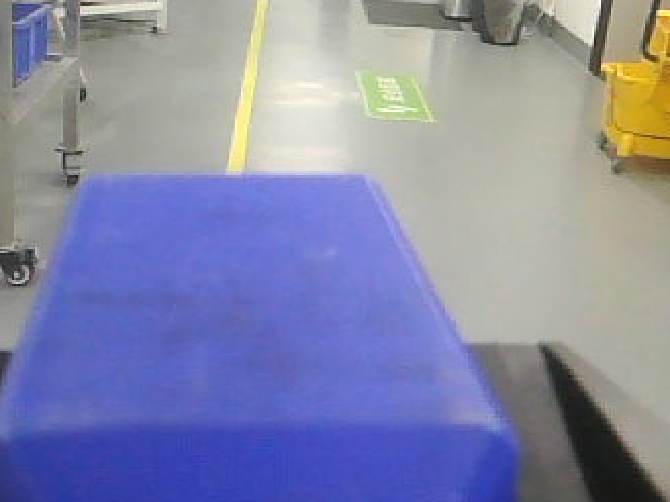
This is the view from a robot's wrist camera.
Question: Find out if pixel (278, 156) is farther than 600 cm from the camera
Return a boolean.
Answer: False

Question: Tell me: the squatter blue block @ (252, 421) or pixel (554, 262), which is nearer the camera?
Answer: squatter blue block @ (252, 421)

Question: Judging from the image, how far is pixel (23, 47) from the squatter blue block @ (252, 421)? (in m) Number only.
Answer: 2.596

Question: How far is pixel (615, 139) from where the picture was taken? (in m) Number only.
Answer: 3.344

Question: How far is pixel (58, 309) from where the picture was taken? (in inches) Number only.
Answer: 3.5

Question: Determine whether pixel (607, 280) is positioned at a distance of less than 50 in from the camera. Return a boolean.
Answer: False

